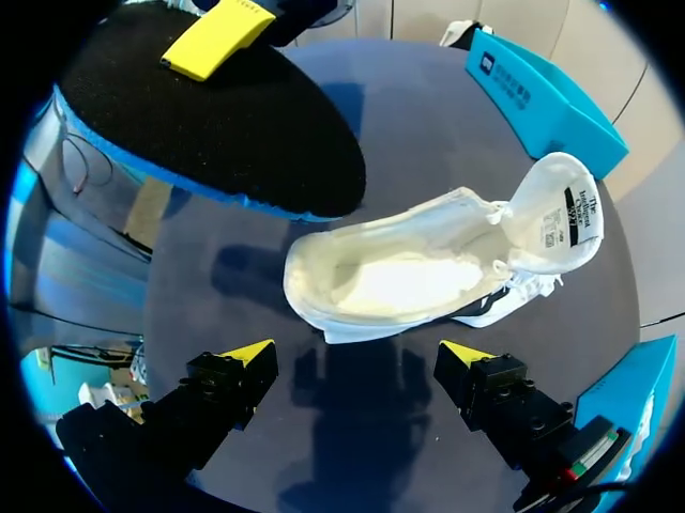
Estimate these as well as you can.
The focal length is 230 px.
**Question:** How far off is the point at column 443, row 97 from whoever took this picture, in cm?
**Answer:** 32.8 cm

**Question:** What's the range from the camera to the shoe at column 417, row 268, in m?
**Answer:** 0.195 m

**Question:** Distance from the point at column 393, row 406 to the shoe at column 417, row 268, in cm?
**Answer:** 13.9 cm

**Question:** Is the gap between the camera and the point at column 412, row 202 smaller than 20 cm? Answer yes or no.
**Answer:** no

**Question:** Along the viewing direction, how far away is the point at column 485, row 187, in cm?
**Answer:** 26.0 cm

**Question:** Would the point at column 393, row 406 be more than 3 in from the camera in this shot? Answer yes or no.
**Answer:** yes

